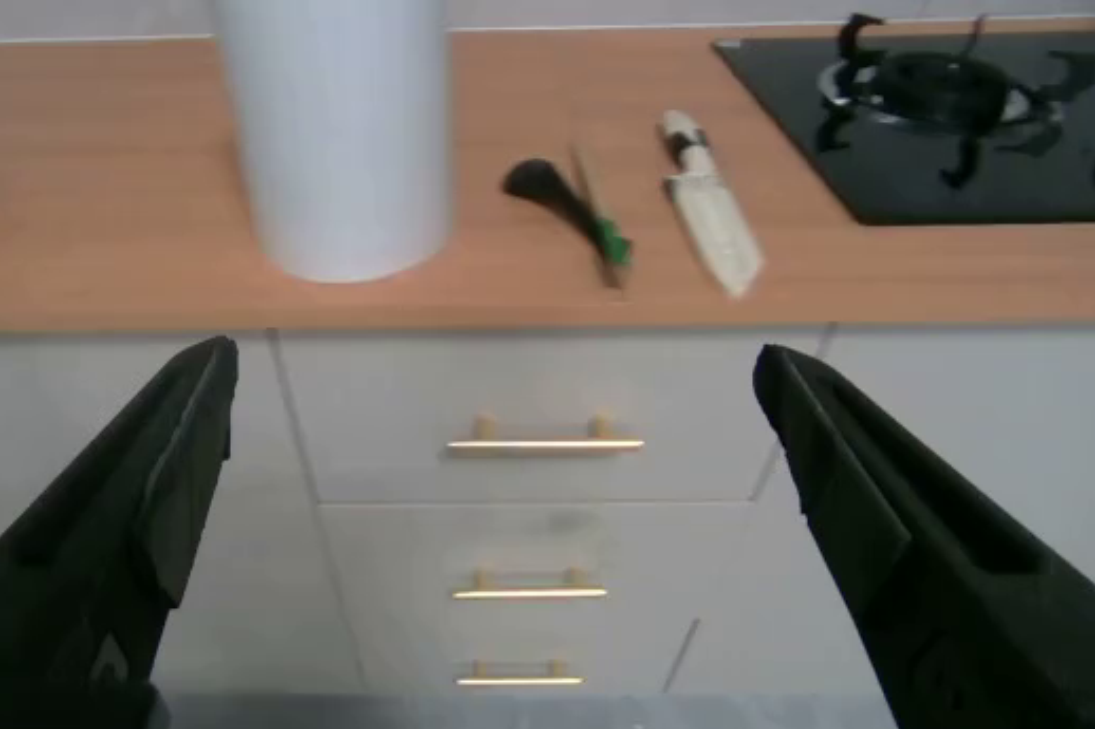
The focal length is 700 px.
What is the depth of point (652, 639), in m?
0.799
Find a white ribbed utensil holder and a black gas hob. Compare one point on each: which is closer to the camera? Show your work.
White ribbed utensil holder: at (335, 129), depth: about 38.4 cm
Black gas hob: at (939, 106), depth: about 61.6 cm
Compare the depths: 38.4 < 61.6
Answer: white ribbed utensil holder
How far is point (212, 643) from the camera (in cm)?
84.5
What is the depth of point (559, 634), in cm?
79.3
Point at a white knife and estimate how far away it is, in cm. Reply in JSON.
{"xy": [709, 206], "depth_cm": 50.9}
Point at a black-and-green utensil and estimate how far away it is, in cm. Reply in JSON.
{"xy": [573, 208], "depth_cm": 49.9}
